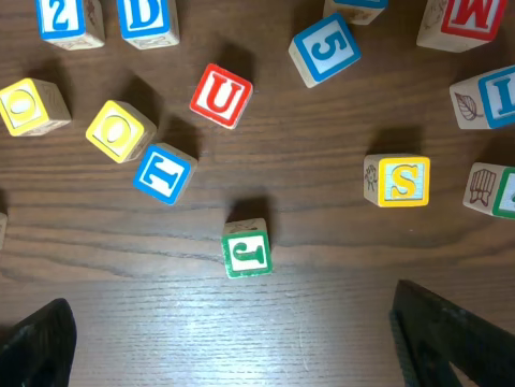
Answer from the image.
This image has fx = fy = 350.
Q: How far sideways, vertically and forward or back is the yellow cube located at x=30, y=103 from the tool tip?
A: left: 12.4 centimetres, up: 3.0 centimetres, forward: 15.3 centimetres
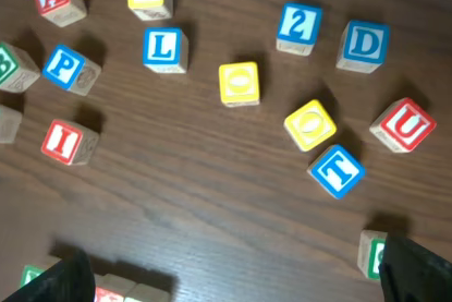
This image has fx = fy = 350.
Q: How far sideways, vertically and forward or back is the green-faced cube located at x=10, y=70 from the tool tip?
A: left: 18.8 centimetres, up: 0.3 centimetres, forward: 22.8 centimetres
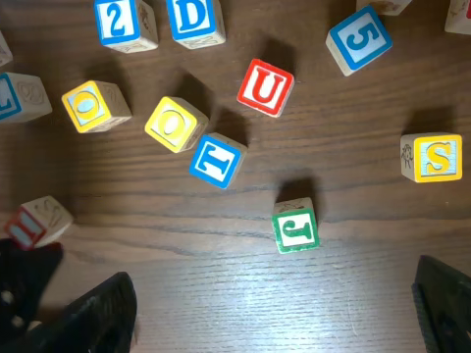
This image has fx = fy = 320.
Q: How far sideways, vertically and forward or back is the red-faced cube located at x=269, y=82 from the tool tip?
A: right: 0.2 centimetres, up: 3.9 centimetres, forward: 14.4 centimetres
